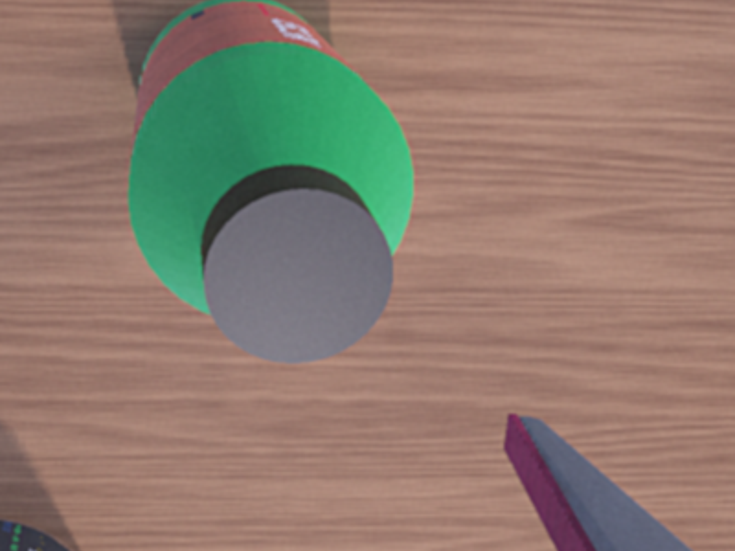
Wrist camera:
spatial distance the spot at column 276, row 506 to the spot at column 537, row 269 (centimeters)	12.0
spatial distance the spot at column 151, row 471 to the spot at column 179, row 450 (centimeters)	1.2
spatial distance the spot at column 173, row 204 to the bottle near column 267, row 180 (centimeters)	2.6
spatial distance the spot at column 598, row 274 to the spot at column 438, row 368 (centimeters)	5.9
